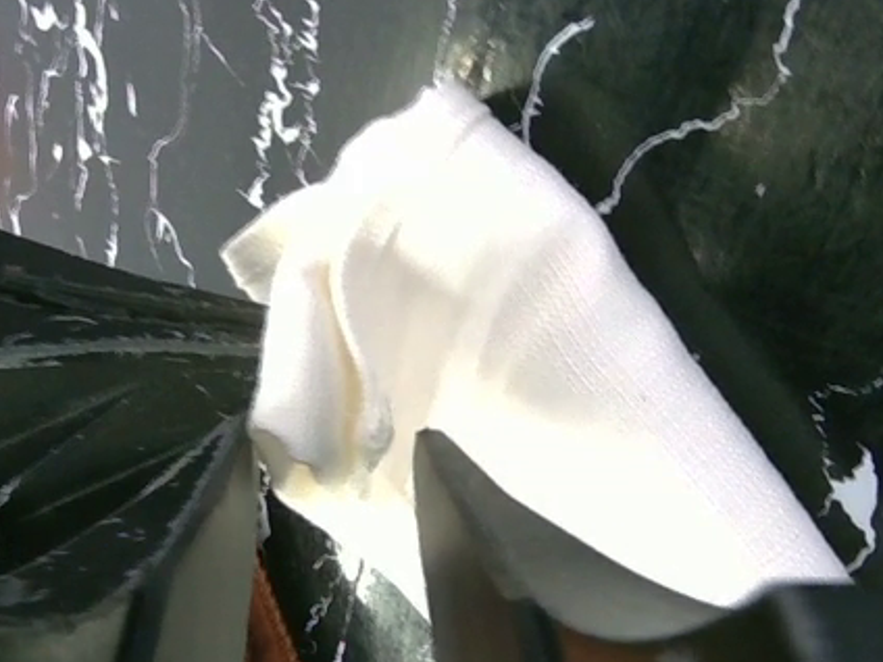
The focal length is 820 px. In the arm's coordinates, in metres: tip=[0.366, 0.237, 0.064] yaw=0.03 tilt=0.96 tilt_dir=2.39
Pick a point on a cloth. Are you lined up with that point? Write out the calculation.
Cloth: at (446, 290)
Where the gripper would land, going straight down: (356, 431)
Gap right in the image: about 0.008 m
Gap up in the image: about 0.026 m
Image right, in the arm's axes = (cos(yaw), sin(yaw)) = (cos(0.03), sin(0.03)) = (1.000, 0.030)
Image up, in the arm's axes = (-sin(yaw), cos(yaw)) = (-0.030, 1.000)
Move = gap right * image right + gap up * image up = 0.008 * (1.000, 0.030) + 0.026 * (-0.030, 1.000) = (0.007, 0.026) m
Target = tip + move = (0.366, 0.237) + (0.007, 0.026) = (0.373, 0.263) m
Distance to move = sqrt(0.007^2 + 0.026^2) = 0.027 m
Lined up (within 0.02 m)? 0.027 >= 0.02, so no
